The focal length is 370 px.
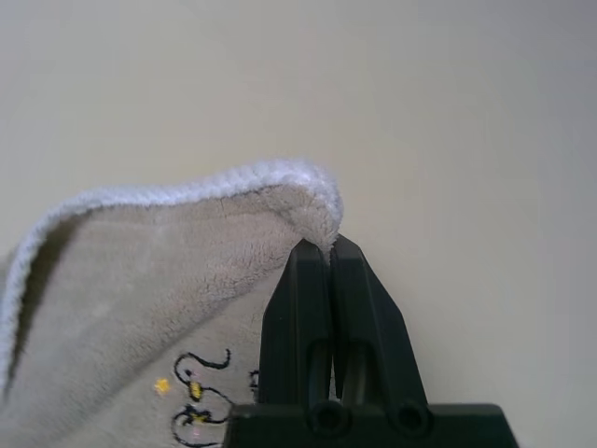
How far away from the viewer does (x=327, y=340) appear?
8.2 centimetres

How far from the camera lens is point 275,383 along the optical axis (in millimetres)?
72

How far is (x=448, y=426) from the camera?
60 mm

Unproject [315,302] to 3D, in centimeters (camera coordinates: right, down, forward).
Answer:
(0.5, 1.9, 9.0)

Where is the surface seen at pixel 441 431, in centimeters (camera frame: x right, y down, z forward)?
(2.5, 3.5, 6.1)

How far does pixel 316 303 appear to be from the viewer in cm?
9.0

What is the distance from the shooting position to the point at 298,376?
73 millimetres

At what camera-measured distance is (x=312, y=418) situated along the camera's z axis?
60mm

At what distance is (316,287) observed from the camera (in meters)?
0.095

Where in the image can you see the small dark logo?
(201, 398)

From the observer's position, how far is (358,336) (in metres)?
0.081
